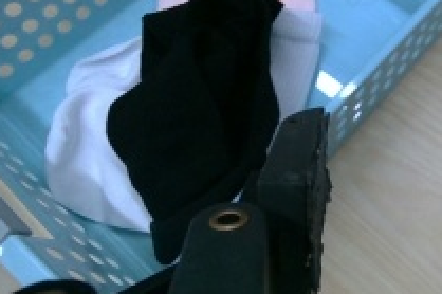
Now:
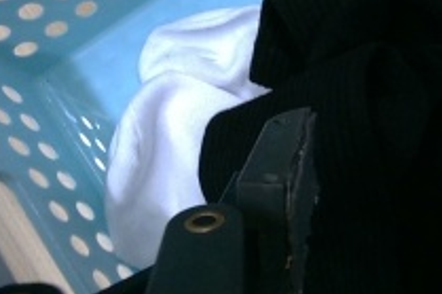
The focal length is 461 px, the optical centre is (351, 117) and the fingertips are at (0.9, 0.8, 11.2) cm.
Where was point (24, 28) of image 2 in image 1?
out of view
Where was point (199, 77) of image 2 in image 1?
[108, 85]
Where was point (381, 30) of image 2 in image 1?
[205, 20]
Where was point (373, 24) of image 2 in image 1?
[199, 17]
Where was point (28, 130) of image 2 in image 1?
out of view
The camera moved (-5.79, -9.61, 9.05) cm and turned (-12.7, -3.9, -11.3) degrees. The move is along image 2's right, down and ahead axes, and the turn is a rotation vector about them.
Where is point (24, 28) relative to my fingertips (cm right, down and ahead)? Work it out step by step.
Match in image 1: out of view, so can't triangulate
Depth by eye ≈ 18.4 cm
Right of the camera ≈ -13.2 cm
Down from the camera ≈ -3.6 cm
From the fingertips = (right, down, depth) − fingertips = (-13.2, -3.6, 18.4) − (0.9, 0.8, 11.2) = (-14.1, -4.4, 7.2) cm
Would closing now pinch that exact spot? no
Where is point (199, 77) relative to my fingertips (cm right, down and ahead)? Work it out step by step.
Match in image 1: (108, 85)
Lens distortion: small
With the camera's turn undone = (108, 85) rotated by (12.7, 3.9, 11.3) degrees = (157, -63)
Shift in y = -63 − 77 = -140 px
Pixels from centre = -63 − 117 = -180 px
Depth = (focal length × move down − pixels from centre × move ahead) / shift = (461 × (-9.61) − (-180) × 9.05) / (-140) = (-4430.21 − (-1629)) / (-140) = -2801.21 / (-140) = 20.0 cm
Right of the camera = (x − centre x) × depth / focal length = (199 − 351) × 20.0 / 461 = -6.6 cm
Down from the camera = (y − centre y) × depth / focal length = (77 − 117) × 20.0 / 461 = -1.7 cm
From the fingertips = (right, down, depth) − fingertips = (-6.6, -1.7, 20.0) − (0.9, 0.8, 11.2) = (-7.5, -2.5, 8.8) cm
Would closing now pinch that exact spot? no
